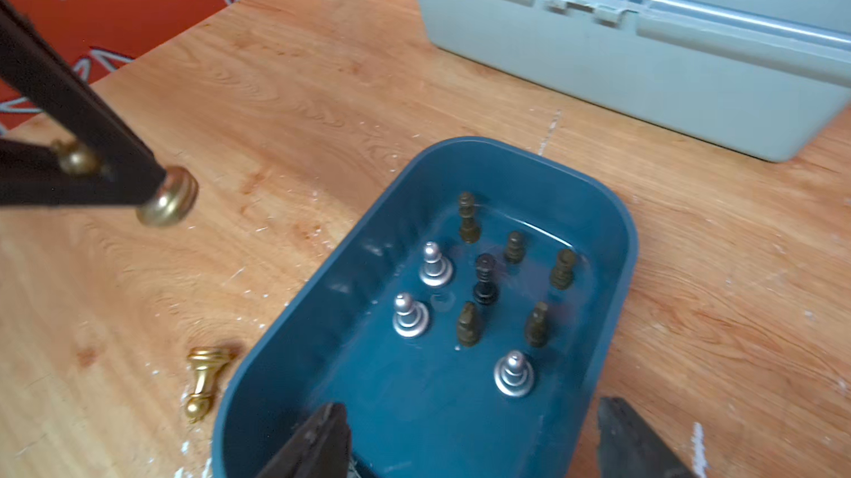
### What's the fingertip-to-target distance if the target is the silver pawn at [410, 312] (m)? Format: JSON
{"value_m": 0.168}

